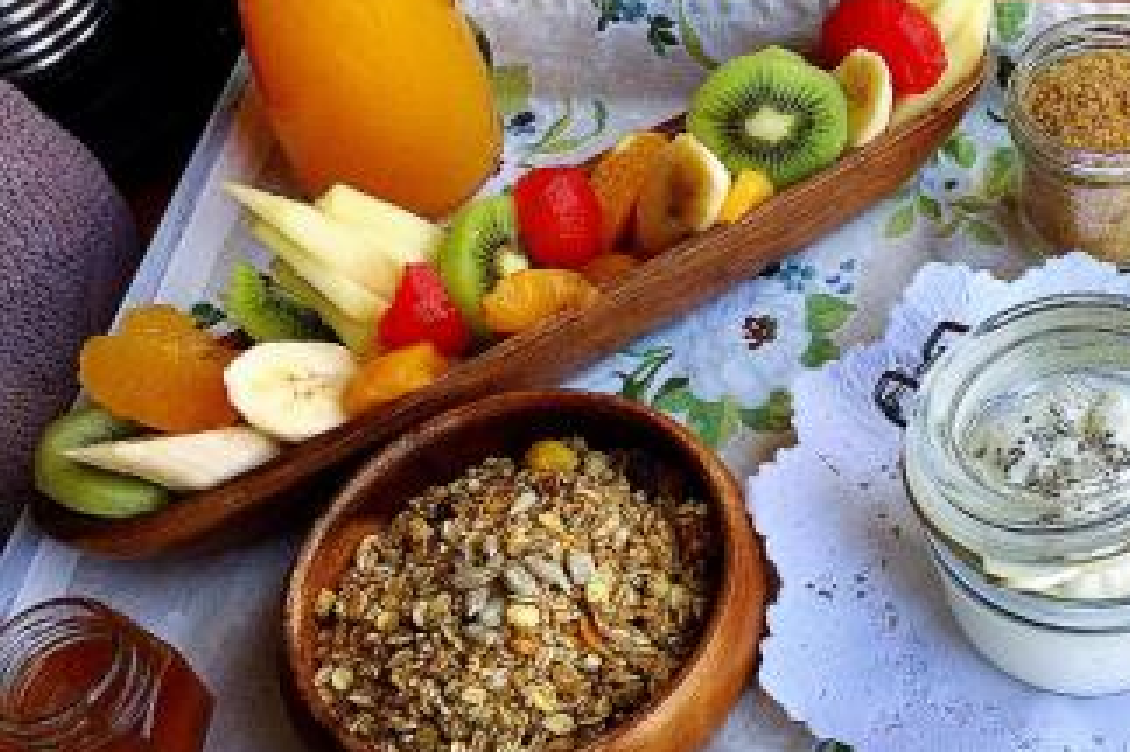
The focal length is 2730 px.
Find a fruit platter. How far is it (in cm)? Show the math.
Location: (498, 267)
Endpoints: (36, 505), (988, 29)
Size in pixels = √((988 − 36)² + (505 − 29)²) = 1064 px
True size ≈ 32.5 cm
Depth = focal length × true size ÷ size in pixels = 2730 × 32.5 ÷ 1064 = 83.4 cm
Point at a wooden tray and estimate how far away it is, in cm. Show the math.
Location: (530, 348)
Endpoints: (89, 550), (977, 89)
Size in pixels = √((977 − 89)² + (550 − 89)²) = 1001 px
True size ≈ 30.5 cm
Depth = focal length × true size ÷ size in pixels = 2730 × 30.5 ÷ 1001 = 83.2 cm
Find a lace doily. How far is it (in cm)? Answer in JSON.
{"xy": [1100, 746], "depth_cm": 76.0}
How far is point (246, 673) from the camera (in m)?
0.80
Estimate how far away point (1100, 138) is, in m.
0.84
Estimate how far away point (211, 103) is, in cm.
93.7
